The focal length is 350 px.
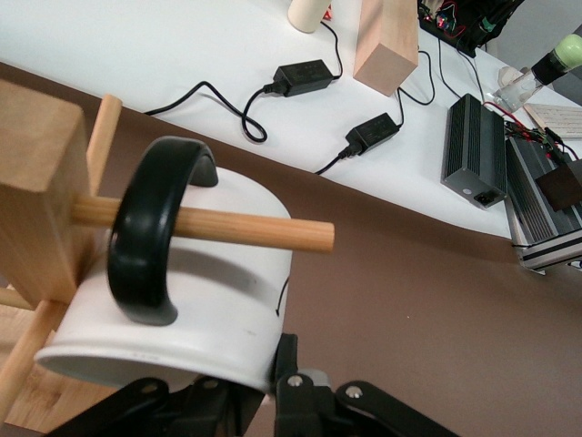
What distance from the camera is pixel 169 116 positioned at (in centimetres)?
50.0

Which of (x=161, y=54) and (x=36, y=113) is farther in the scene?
(x=161, y=54)

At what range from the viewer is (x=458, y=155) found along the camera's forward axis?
2.283 feet

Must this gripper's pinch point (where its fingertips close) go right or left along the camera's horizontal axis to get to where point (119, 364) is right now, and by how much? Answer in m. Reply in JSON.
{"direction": "left", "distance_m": 0.066}

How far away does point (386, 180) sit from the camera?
0.64 meters

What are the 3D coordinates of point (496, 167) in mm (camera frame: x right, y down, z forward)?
(415, -111, 715)

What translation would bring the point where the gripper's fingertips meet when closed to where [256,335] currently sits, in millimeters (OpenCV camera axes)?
(-3, -20, -34)

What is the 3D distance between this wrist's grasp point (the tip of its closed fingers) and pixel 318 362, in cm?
30.2

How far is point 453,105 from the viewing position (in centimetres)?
82.0

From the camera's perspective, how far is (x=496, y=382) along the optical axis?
1.801 ft

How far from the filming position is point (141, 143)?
1.506 feet

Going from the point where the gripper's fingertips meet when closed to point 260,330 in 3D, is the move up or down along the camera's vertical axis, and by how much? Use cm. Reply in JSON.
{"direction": "up", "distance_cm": 2.2}

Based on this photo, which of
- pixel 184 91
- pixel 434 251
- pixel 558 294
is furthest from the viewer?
pixel 558 294

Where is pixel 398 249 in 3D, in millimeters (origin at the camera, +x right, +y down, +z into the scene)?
(171, 45, 575)

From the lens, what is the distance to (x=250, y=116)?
0.56 m

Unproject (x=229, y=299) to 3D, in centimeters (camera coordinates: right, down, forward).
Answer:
(-2.3, 2.8, 12.7)

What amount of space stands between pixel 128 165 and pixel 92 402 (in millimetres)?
267

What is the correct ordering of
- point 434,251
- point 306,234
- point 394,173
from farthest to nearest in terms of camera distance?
point 394,173, point 434,251, point 306,234

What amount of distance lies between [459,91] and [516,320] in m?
0.58

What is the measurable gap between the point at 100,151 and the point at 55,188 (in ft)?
0.33

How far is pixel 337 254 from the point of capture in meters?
0.52

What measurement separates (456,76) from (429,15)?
0.20 metres

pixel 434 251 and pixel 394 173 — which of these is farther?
pixel 394 173

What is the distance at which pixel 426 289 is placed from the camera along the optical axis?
0.57 meters

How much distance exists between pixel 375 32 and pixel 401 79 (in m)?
0.11

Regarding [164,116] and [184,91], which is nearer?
[164,116]

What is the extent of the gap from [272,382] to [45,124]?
109 mm
